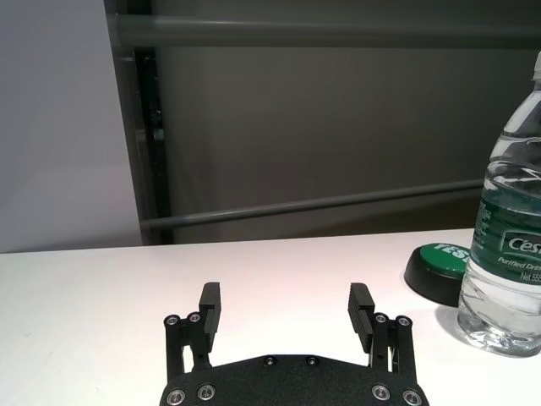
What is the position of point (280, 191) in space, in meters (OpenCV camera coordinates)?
(0.035, -0.030, 0.931)

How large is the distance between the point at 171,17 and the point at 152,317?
46.6cm

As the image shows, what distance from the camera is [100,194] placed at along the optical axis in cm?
46.1

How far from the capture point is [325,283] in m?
0.371

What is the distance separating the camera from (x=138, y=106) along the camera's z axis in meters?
0.695

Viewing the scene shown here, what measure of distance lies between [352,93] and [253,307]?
72.3 centimetres

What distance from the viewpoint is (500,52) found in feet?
3.122

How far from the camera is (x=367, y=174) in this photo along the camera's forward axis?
0.979 meters

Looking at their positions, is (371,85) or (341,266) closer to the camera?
(341,266)

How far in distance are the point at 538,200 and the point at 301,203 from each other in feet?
1.730

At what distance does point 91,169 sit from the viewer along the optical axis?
44.8cm

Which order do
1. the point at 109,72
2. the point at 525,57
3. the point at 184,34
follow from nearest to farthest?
the point at 109,72
the point at 184,34
the point at 525,57

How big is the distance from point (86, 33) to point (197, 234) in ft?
1.992

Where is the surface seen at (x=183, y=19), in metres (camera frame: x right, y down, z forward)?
(-0.138, -0.301, 0.539)

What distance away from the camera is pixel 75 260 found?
429 millimetres

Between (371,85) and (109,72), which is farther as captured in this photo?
(371,85)

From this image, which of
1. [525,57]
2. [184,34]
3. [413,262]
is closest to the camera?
[413,262]

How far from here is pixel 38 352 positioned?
280 millimetres

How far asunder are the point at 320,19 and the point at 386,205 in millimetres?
569

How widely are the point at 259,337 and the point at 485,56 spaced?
1.058m

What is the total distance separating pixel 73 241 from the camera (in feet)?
1.556

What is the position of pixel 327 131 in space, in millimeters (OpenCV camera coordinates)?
(164, -194, 906)

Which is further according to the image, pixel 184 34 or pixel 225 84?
pixel 225 84
